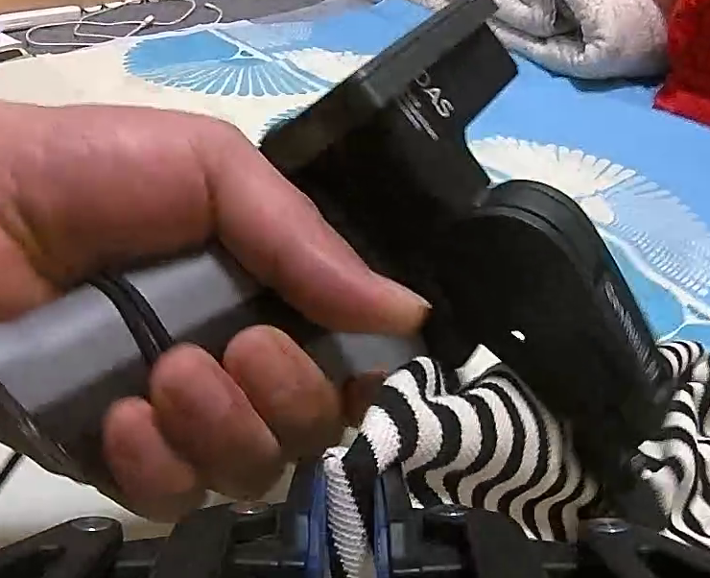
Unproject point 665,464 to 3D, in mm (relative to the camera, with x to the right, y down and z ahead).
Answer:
(135, 75, 284)

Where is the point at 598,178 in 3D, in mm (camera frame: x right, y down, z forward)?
(234, -108, 659)

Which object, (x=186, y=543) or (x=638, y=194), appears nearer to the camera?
(x=186, y=543)

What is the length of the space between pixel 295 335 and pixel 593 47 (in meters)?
0.846

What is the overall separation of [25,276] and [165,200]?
0.035m

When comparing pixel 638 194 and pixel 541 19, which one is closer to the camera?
pixel 638 194

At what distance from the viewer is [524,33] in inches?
38.26

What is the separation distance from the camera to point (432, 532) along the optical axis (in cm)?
9.8

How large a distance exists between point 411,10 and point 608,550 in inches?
42.41

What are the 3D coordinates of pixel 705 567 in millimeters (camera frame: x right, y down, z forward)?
(44, 34, 77)

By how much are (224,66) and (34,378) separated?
740 mm

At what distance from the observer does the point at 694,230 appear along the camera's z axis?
1.946ft

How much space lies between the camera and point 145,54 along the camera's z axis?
2.746ft

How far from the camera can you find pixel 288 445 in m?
0.155

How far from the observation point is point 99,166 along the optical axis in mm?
141

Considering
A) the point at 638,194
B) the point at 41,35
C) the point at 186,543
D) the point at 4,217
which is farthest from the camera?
the point at 41,35

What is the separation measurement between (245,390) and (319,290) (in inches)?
1.04

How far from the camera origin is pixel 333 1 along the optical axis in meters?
1.088

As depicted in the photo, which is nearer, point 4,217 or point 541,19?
point 4,217

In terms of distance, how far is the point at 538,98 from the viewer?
0.839 metres

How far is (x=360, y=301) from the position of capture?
0.505 feet

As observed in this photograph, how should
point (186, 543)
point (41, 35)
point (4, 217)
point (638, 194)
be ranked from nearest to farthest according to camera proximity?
point (186, 543) < point (4, 217) < point (638, 194) < point (41, 35)

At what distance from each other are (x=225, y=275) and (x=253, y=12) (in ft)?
3.197
